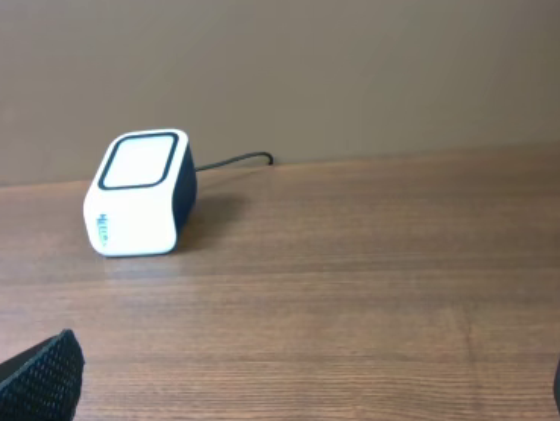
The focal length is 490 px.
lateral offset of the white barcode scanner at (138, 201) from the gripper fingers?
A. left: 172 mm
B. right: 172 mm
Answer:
A. left: 172 mm
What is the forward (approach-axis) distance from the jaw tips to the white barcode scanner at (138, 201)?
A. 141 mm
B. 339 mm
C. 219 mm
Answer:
B. 339 mm
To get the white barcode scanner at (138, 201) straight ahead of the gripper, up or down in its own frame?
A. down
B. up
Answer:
A. down
